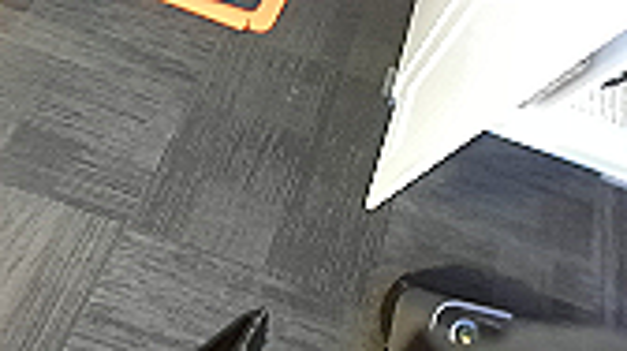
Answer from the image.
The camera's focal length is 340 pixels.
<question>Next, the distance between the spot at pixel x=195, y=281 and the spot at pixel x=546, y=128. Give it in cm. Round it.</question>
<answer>103</answer>
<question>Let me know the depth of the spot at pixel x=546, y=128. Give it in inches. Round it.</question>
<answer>37</answer>
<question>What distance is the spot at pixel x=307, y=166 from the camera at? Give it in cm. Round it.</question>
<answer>89</answer>
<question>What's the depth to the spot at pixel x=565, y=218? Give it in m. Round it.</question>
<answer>0.96</answer>
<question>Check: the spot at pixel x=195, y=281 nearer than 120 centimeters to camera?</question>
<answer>Yes</answer>
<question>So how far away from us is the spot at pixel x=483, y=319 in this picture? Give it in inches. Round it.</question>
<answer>23</answer>
